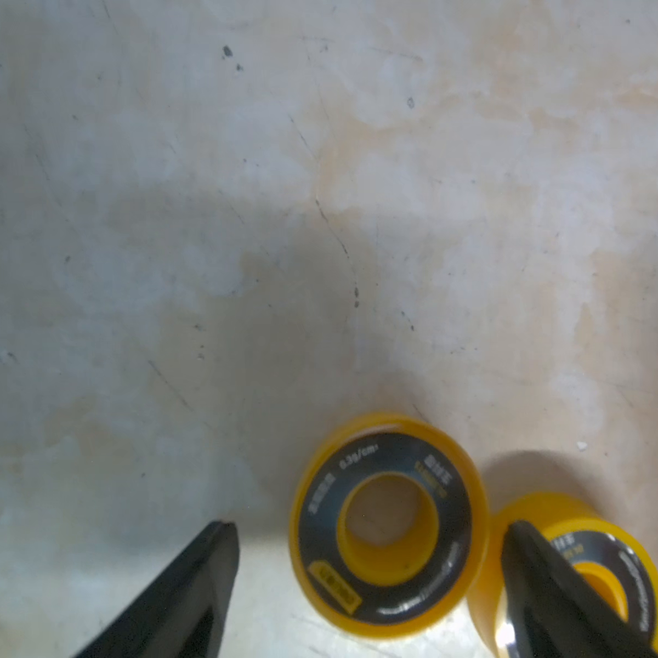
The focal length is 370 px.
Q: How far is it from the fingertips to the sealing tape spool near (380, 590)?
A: 2.0 centimetres away.
